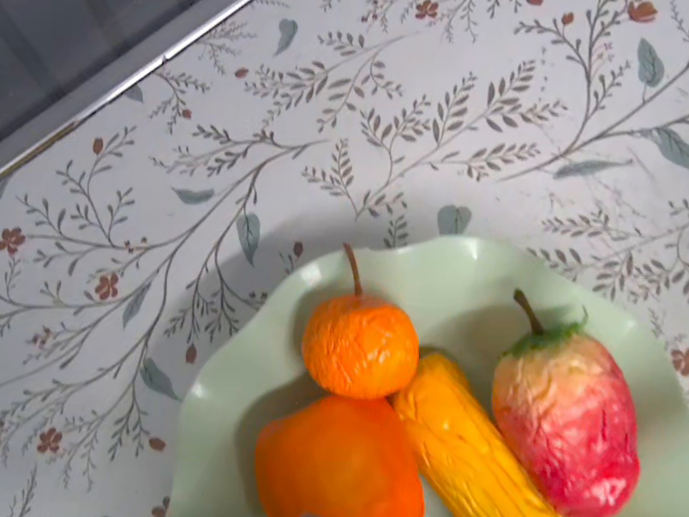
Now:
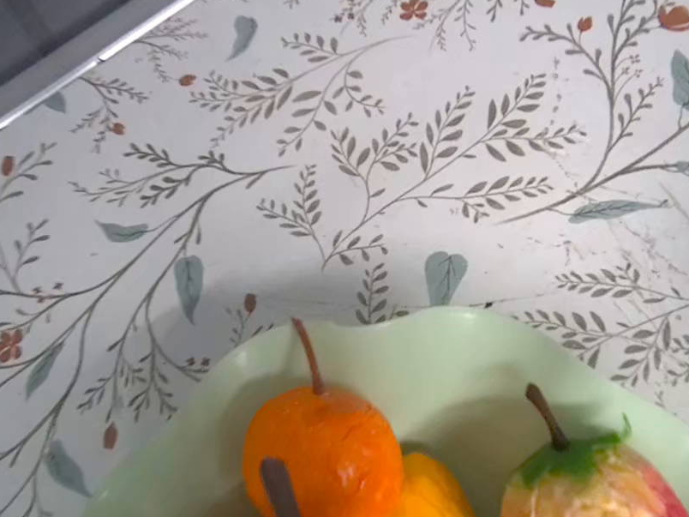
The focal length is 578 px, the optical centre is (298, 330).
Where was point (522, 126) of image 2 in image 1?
[515, 103]
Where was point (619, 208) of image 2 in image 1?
[593, 167]
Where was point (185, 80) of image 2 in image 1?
[240, 72]
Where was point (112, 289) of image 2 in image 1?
[187, 241]
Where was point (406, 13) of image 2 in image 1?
[420, 13]
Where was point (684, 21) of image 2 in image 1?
[649, 13]
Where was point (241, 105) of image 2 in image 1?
[286, 92]
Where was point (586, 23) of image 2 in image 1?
[568, 18]
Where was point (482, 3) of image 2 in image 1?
[482, 3]
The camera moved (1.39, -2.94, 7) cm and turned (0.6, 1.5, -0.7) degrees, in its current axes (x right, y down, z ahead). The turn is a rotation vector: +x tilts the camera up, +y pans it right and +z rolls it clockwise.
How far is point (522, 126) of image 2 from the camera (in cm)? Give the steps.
Same point in image 1: (515, 103)
Lens distortion: small, but non-square pixels can throw off triangulation
Depth by eye ≈ 27.8 cm
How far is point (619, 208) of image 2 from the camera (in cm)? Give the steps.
Same point in image 1: (593, 167)
Lens distortion: small, but non-square pixels can throw off triangulation
Depth by eye ≈ 26.1 cm
